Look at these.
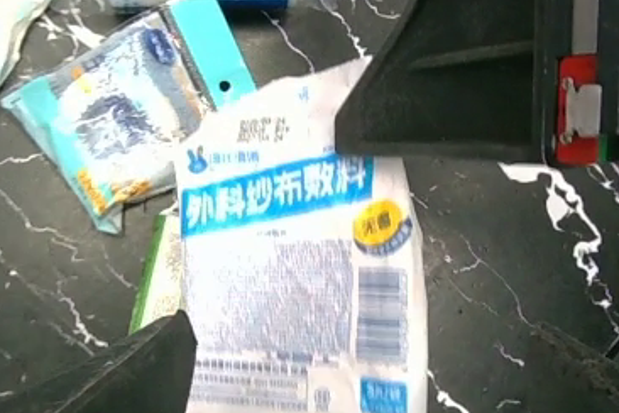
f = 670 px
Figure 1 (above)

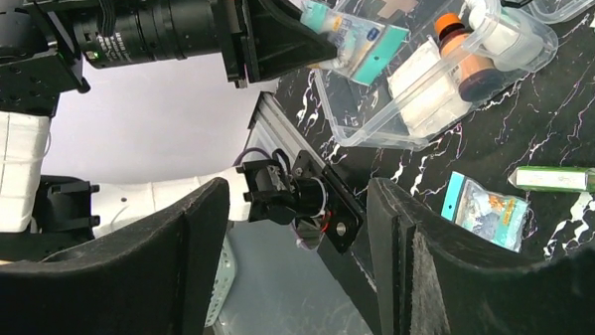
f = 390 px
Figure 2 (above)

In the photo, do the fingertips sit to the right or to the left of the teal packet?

left

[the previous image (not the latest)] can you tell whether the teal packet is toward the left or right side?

left

